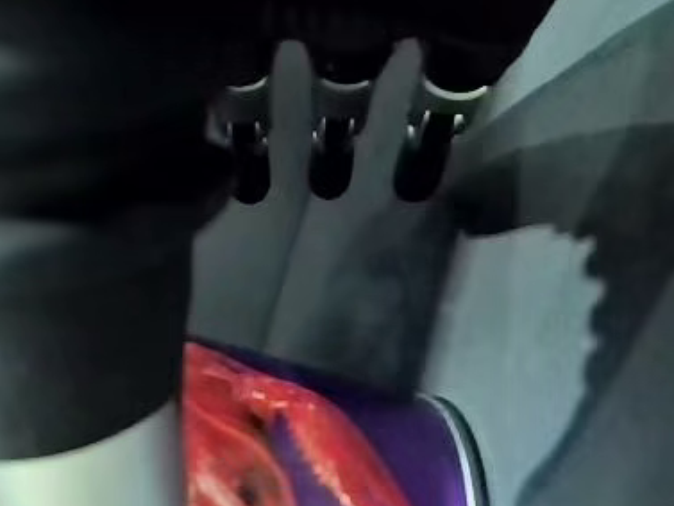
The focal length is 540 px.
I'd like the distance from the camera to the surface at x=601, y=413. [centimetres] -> 11.4 centimetres
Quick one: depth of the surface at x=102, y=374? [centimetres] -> 5.7 centimetres
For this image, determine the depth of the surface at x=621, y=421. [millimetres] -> 109 millimetres
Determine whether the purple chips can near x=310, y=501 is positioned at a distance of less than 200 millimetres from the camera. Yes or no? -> yes
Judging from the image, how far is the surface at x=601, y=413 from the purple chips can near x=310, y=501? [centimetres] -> 6.0 centimetres
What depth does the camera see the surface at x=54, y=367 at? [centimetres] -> 5.3 centimetres
